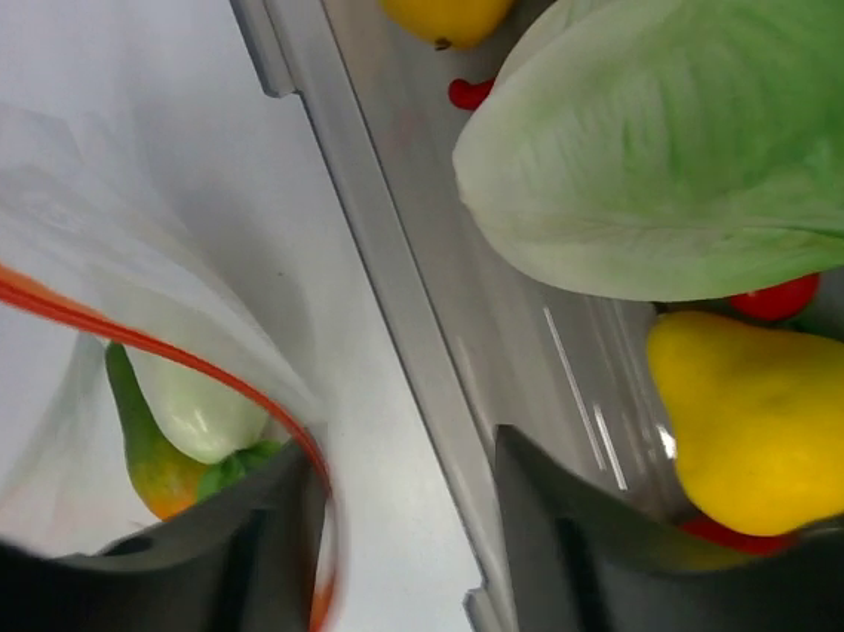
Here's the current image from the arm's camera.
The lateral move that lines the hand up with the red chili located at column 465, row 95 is two centimetres right.
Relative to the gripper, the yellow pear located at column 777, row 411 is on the right.
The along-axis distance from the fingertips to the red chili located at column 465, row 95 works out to sixteen centimetres.
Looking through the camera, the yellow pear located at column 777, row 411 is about eighteen centimetres away.
